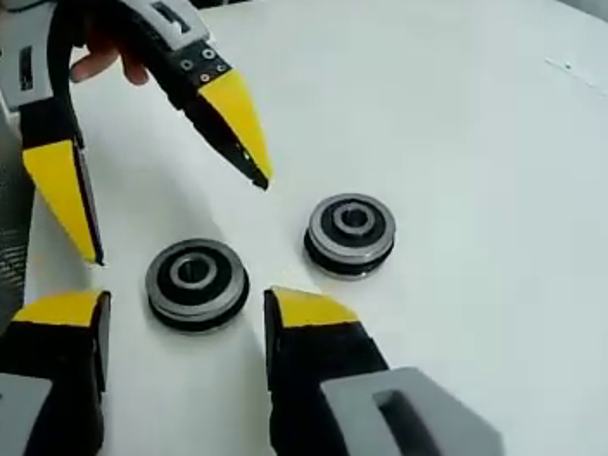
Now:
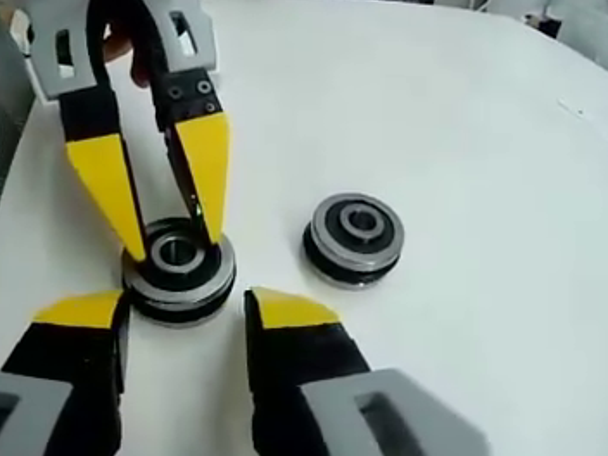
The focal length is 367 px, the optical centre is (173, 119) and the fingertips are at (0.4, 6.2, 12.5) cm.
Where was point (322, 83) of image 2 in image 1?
[308, 85]
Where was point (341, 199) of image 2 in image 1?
[334, 201]
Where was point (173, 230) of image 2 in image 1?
[188, 251]
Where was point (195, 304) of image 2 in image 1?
[212, 314]
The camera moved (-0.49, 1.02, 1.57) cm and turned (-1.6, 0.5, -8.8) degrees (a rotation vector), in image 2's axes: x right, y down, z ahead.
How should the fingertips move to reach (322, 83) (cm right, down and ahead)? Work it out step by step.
Same point in image 1: (308, 85)
Lens distortion: too large to triangulate
Depth by eye ≈ 29.0 cm
Right of the camera ≈ 12.5 cm
Down from the camera ≈ -3.0 cm
Offset = (right, down, depth) − fingertips = (12.5, -3.0, 29.0) − (0.4, 6.2, 12.5) = (12.1, -9.2, 16.5) cm
Between the fingers? no
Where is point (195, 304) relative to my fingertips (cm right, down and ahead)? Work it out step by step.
Same point in image 1: (212, 314)
Lens distortion: significant, but it mostly cancels in the depth
Without the rotation = (212, 314) rotated by (1.6, -0.5, 8.8) degrees = (179, 304)
Disparity in x = 179 − 195 = -16 px
Pixels from centre = 179 − 173 = 6 px
Depth = (focal length × move right − pixels from centre × move ahead) ÷ disparity = (367 × (-0.49) − 6 × 1.57) ÷ (-16) = (-179.83 − 9.42) ÷ (-16) = -189.25 ÷ (-16) = 11.8 cm
Right of the camera ≈ 0.8 cm
Down from the camera ≈ 6.5 cm
Offset = (right, down, depth) − fingertips = (0.8, 6.5, 11.8) − (0.4, 6.2, 12.5) = (0.4, 0.3, -0.7) cm
Between the fingers? yes
